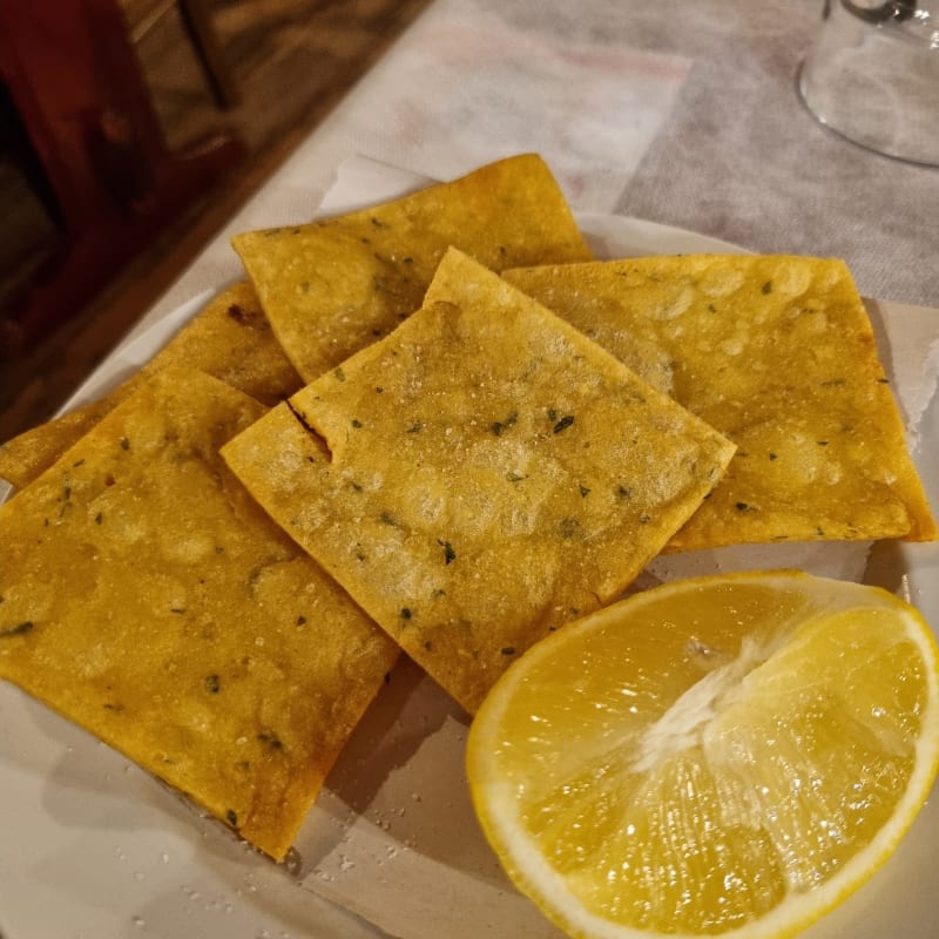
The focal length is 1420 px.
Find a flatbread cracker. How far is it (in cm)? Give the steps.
Position in the image: (479, 475)
Endpoints: (247, 482), (722, 468)
Size in pixels = √((722 - 247)² + (482 - 468)²) = 475 px
Real size ≈ 7.2 cm
Distance from the camera = focal length · real size / size in pixels = 1420 · 7.2 / 475 = 21.5 cm
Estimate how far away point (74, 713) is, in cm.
20.3
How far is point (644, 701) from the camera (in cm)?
19.3
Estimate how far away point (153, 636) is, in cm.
20.8
